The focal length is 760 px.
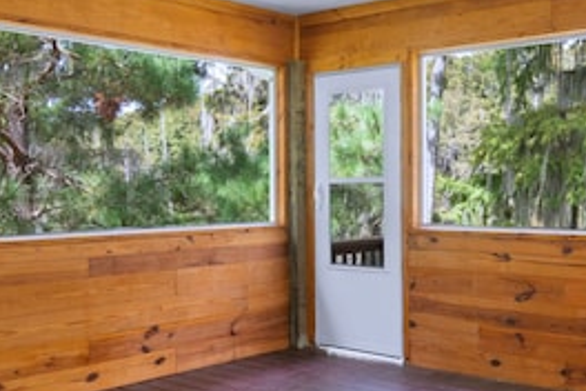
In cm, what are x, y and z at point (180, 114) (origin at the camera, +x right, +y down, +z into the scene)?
(-70, -52, 507)

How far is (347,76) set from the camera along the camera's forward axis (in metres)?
5.30

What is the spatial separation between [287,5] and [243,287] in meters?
1.96

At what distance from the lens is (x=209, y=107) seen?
5.22m

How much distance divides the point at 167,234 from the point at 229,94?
1099 mm

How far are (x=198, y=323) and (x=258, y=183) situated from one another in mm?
1085

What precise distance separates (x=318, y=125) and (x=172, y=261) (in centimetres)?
143

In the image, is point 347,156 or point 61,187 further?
point 347,156

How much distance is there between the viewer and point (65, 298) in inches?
173

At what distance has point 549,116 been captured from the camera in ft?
14.3

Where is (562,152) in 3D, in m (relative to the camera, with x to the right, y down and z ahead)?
(1.59, -0.26, 4.29)

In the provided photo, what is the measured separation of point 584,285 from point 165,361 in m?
2.57

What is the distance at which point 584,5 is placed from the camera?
4081mm

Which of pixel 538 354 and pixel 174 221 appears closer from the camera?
pixel 538 354

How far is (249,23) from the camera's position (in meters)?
5.37

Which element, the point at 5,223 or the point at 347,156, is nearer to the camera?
the point at 5,223

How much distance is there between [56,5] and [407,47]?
2096 millimetres

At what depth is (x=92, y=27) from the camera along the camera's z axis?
15.0 ft

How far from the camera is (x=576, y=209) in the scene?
4.21 meters

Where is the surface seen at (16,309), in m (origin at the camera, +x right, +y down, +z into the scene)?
(-1.41, 0.60, 4.22)

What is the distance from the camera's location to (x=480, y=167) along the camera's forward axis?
15.4 ft
